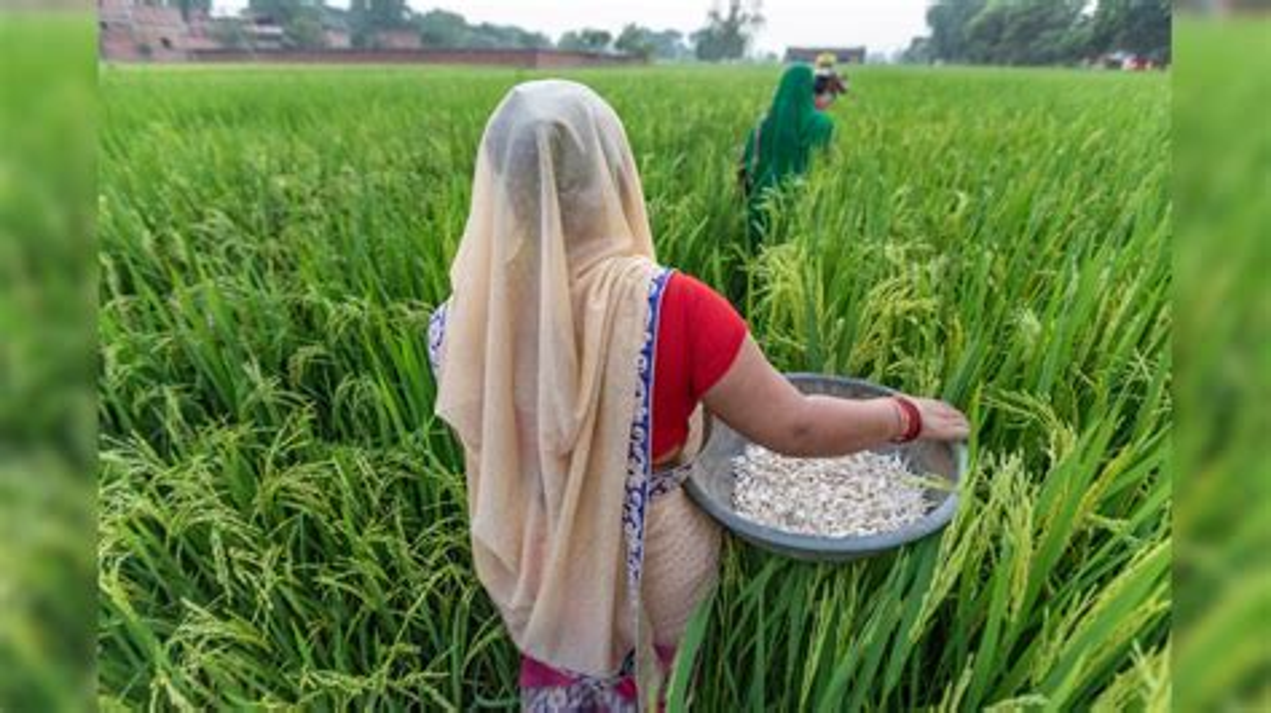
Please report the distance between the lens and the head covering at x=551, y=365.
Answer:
Close to 1.37 metres.
